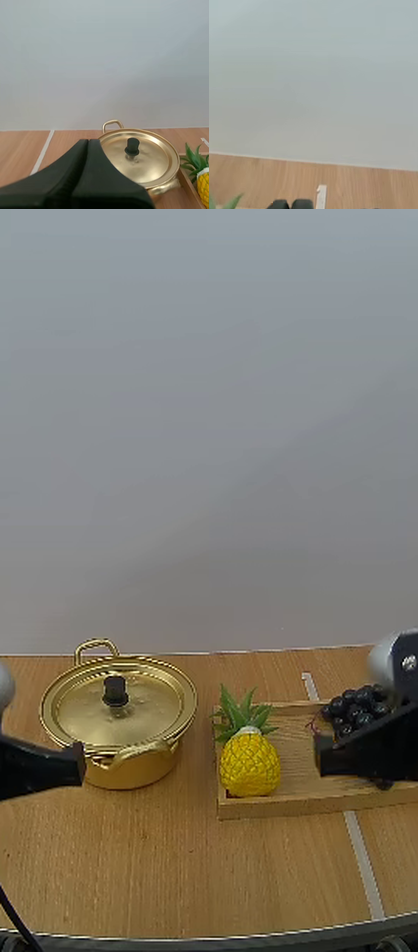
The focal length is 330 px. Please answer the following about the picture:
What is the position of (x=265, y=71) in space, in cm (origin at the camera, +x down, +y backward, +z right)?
(-4.7, -48.1, -6.8)

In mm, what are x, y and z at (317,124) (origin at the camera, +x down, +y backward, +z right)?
(31, -509, 7)

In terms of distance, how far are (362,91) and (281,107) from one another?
122mm

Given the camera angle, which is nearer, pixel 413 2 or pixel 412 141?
pixel 413 2

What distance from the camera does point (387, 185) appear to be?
48.9cm

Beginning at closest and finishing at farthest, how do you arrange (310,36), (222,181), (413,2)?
(413,2) < (310,36) < (222,181)

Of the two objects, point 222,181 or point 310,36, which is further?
point 222,181

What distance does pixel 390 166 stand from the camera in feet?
1.734

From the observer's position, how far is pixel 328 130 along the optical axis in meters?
0.512

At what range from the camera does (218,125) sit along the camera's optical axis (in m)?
0.527

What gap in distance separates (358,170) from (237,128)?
20.3cm

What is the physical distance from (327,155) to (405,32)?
0.224m

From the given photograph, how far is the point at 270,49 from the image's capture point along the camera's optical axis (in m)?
0.466

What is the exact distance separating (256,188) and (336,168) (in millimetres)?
131

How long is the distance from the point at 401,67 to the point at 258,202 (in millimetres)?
270

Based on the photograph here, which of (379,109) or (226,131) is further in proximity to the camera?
(226,131)

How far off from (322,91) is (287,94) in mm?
52

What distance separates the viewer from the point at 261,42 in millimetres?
463

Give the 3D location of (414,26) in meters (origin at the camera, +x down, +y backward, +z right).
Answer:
(-0.102, -0.436, 0.133)

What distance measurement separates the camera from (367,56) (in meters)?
0.458

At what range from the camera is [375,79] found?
1.543 feet

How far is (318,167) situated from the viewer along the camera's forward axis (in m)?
0.524

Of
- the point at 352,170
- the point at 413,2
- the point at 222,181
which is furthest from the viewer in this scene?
the point at 352,170
